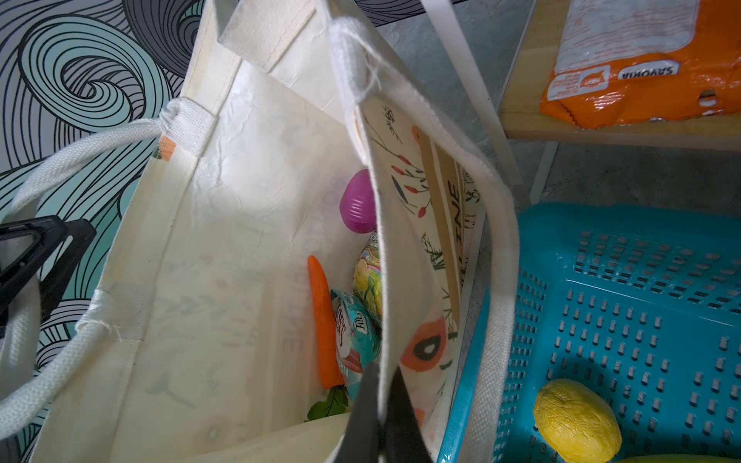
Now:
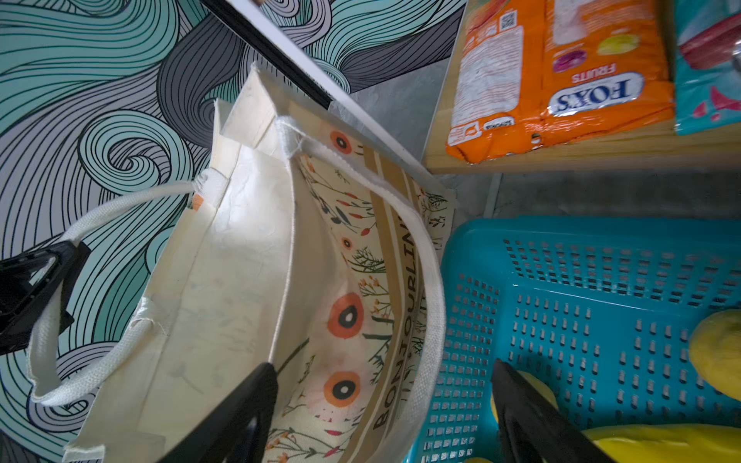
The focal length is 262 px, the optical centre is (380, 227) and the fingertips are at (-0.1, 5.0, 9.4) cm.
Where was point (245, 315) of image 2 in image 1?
[243, 298]
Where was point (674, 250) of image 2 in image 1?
out of view
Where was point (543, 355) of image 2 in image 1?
[595, 362]
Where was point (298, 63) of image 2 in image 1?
out of view
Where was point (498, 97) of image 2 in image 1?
[653, 28]
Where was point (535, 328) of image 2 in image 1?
[587, 331]
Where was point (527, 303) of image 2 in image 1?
[579, 302]
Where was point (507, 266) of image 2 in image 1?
[568, 259]
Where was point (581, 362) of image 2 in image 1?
[642, 376]
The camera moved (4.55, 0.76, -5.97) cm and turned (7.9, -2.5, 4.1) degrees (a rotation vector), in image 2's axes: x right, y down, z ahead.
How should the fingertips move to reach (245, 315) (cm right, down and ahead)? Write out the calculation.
In image 1: (243, 298)
Lens distortion: small, but non-square pixels can throw off triangulation
Depth ≈ 30.4 cm
Right of the camera ≈ -15.8 cm
Down from the camera ≈ 9.5 cm
From the fingertips = (right, down, depth) − fingertips = (-15.8, 9.5, 30.4) − (-0.1, 5.0, 9.4) = (-15.7, 4.5, 21.0) cm
Between the fingers? no
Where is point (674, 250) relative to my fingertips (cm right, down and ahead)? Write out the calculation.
In image 1: out of view, so can't triangulate
Depth ≈ 17.3 cm
Right of the camera = (x − centre x) × depth ÷ focal length = (674 − 380) × 17.3 ÷ 262 = 19.4 cm
Down from the camera = (y − centre y) × depth ÷ focal length = (250 − 227) × 17.3 ÷ 262 = 1.5 cm
From the fingertips = (right, down, depth) − fingertips = (19.4, 1.5, 17.3) − (-0.1, 5.0, 9.4) = (19.5, -3.5, 7.9) cm
Between the fingers? no
